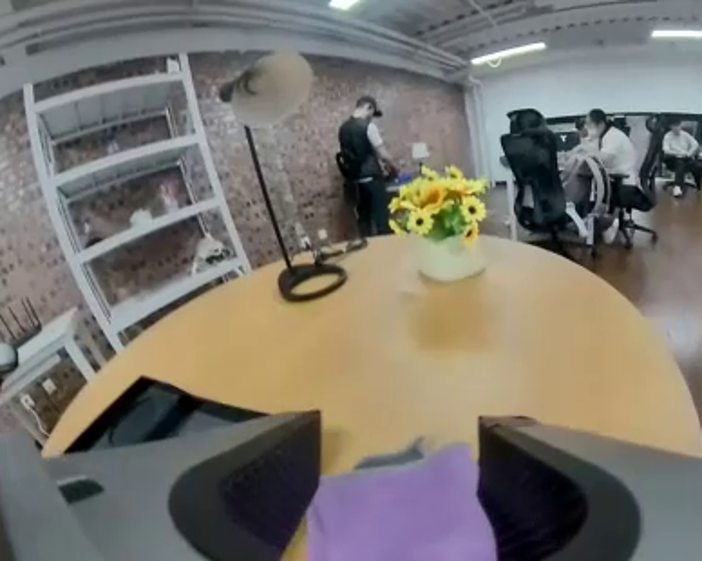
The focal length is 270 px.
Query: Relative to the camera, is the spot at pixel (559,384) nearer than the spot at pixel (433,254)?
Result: Yes
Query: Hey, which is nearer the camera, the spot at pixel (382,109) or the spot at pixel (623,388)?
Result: The spot at pixel (623,388)
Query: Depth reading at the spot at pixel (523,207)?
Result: 1.68 m
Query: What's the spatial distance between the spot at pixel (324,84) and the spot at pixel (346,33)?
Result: 0.65 m
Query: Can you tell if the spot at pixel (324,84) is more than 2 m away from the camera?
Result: Yes
